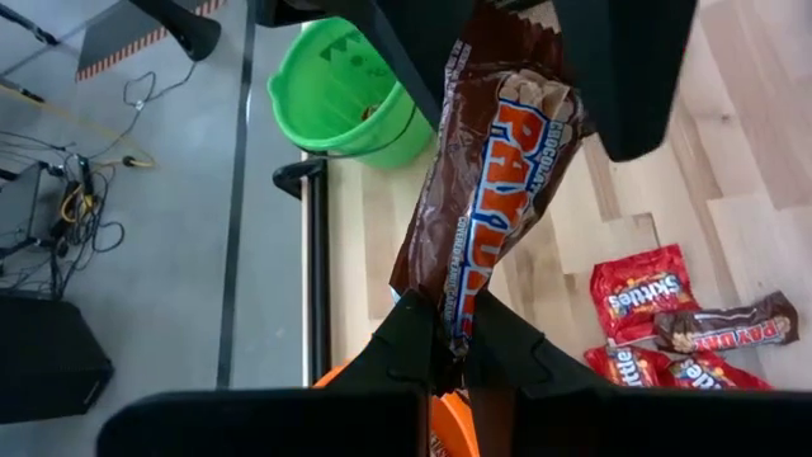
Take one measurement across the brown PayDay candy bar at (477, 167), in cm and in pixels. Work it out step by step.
Actual size ~ 6.8 cm
Edge pixels: (410, 287), (554, 31)
Size in the image = sqrt((554 - 410)**2 + (287 - 31)**2) = 294 px
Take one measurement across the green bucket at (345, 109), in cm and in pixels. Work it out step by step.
Actual size ~ 17.2 cm
Edge pixels: (292, 46), (391, 167)
Size in the image = sqrt((391 - 292)**2 + (167 - 46)**2) = 156 px
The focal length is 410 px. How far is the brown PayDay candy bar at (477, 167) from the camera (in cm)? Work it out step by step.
Distance from the camera = focal length * actual size / size in the image = 410 * 6.8 / 294 = 9.5 cm
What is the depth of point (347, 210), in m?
0.533
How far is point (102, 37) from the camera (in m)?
2.927
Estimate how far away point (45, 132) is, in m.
2.867
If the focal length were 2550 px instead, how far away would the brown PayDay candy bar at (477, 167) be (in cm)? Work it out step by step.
Distance from the camera = focal length * actual size / size in the image = 2550 * 6.8 / 294 = 59.0 cm
